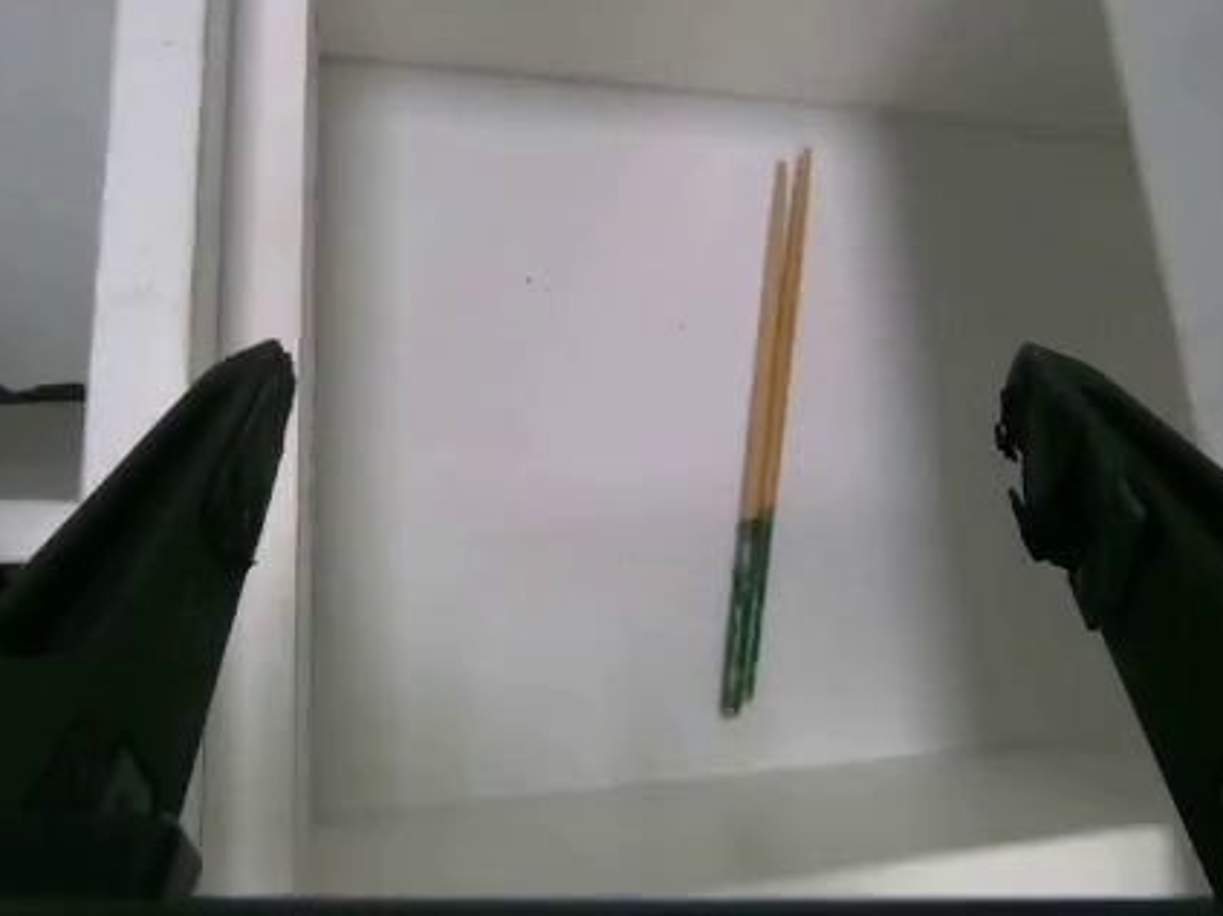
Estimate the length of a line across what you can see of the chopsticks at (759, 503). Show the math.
Physical size ≈ 23.0 cm
Endpoints: (738, 713), (794, 161)
Apparent size = √((794 − 738)² + (713 − 161)²) = 555 px
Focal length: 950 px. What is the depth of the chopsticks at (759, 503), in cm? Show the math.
Depth = focal length × physical size ÷ apparent size = 950 × 23.0 ÷ 555 = 39.4 cm
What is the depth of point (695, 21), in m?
0.372
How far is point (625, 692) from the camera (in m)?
0.343
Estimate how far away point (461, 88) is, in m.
0.391
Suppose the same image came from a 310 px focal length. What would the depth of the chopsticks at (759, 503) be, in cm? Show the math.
Depth = focal length × physical size ÷ apparent size = 310 × 23.0 ÷ 555 = 12.8 cm
